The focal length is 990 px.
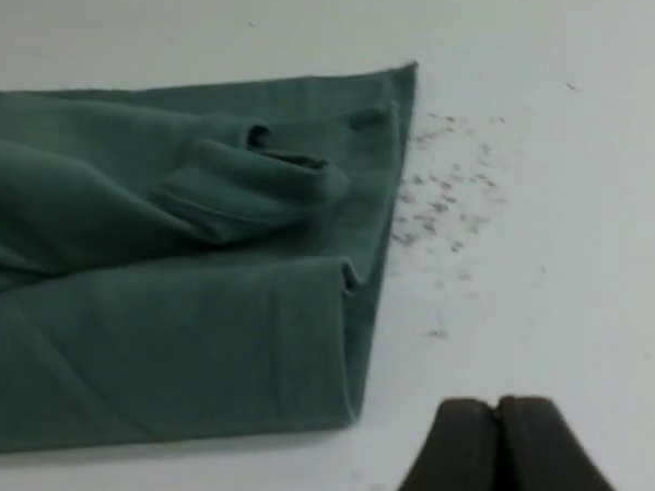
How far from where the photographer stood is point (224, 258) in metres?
0.376

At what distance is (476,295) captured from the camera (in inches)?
14.76

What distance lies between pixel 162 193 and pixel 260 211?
36 millimetres

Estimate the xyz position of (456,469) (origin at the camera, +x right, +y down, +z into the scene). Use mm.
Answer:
(12, 21, 95)

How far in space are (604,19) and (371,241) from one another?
27.2 cm

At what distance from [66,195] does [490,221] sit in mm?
167

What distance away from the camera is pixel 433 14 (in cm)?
60.8

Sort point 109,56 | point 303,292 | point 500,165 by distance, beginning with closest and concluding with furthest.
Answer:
point 303,292
point 500,165
point 109,56

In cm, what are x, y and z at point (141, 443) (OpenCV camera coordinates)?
(-5.9, 6.4, 33.7)

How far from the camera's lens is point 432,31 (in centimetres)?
58.5

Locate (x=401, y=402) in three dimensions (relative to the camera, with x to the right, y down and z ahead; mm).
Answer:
(25, 53, 333)

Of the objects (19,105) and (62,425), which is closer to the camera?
(62,425)

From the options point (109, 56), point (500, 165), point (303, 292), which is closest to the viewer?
point (303, 292)

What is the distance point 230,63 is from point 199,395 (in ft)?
0.970

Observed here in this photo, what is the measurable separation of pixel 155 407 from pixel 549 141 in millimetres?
233

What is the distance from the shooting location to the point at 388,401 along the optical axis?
33.5 centimetres

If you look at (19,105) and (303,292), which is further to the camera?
(19,105)

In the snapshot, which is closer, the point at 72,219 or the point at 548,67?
the point at 72,219

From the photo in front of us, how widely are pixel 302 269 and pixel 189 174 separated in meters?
0.073

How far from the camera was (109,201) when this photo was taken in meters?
0.370

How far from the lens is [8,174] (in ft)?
1.244

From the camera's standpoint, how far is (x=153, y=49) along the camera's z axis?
0.608 metres

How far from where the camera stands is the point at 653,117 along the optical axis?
47.2 cm
